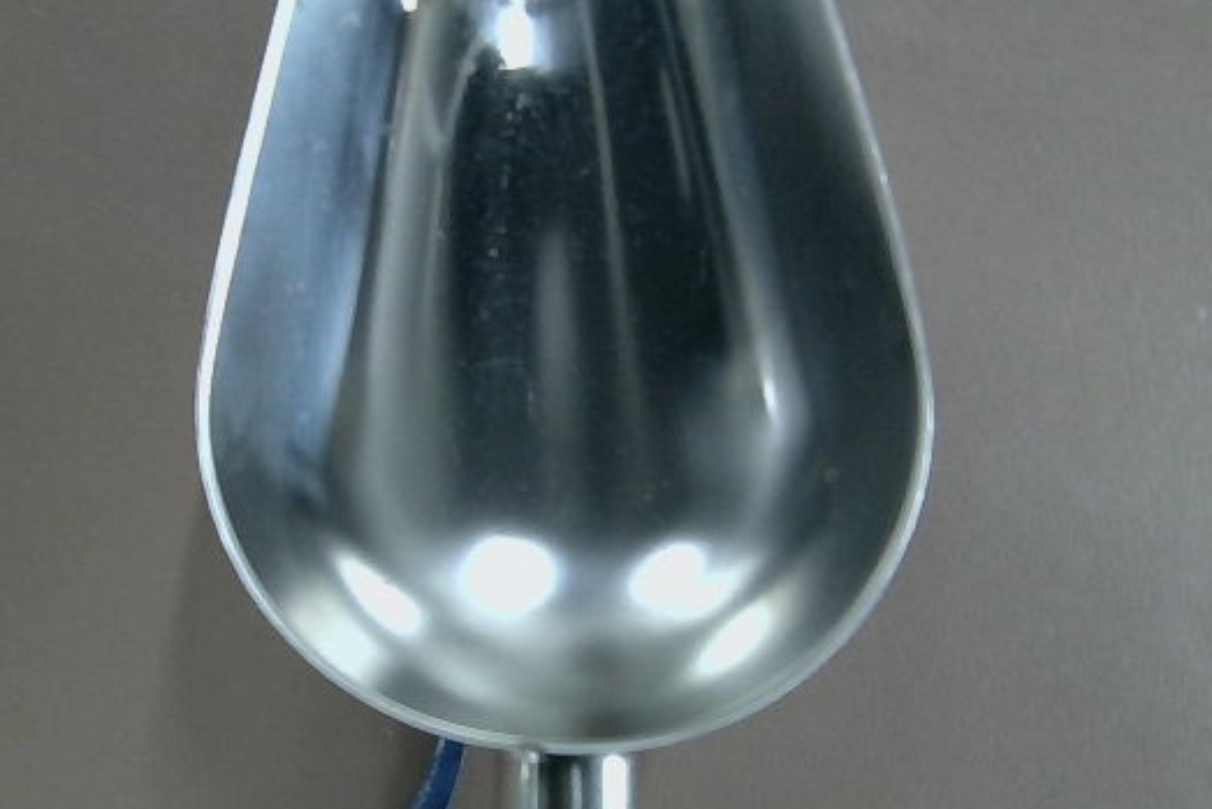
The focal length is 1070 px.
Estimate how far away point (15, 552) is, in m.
0.22
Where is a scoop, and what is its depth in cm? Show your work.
Location: (566, 413)
Opposite edges: (218, 528), (909, 528)
Apparent size = 909 - 218 = 691 px
True size ≈ 8.0 cm
Depth = focal length * true size / apparent size = 1070 * 8.0 / 691 = 12.4 cm
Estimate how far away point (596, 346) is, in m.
0.13
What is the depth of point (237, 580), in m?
0.22
